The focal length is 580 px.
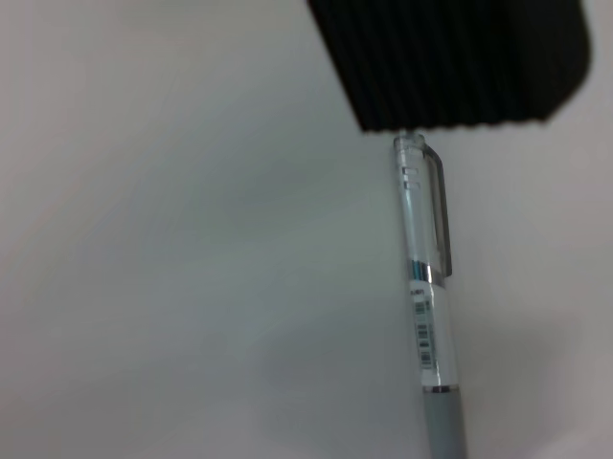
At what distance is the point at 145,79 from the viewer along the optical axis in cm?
21.3

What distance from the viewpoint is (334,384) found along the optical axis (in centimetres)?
19.1

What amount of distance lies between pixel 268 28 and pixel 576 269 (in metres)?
0.136

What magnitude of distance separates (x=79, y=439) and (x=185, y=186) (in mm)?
91

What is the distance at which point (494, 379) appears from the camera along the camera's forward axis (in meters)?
0.188

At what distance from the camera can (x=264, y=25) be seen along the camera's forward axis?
0.702 ft

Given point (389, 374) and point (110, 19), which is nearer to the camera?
point (389, 374)

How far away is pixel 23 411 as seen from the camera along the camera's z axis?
0.197m

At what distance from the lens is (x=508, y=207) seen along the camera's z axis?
0.645 feet

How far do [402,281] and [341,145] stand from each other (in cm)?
5.2

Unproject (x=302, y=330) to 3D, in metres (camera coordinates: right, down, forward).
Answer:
(-0.004, 0.033, 0.195)

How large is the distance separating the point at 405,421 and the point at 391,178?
0.265ft

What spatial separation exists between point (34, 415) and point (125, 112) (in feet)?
0.359

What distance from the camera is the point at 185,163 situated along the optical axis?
20.7 centimetres

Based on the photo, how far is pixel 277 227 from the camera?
0.201m

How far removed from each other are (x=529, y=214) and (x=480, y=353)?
0.162 feet

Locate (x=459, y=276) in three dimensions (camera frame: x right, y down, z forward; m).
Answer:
(0.049, 0.015, 0.193)

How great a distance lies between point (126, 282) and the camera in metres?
0.201

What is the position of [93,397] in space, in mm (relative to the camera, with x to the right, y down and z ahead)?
(-73, 56, 196)
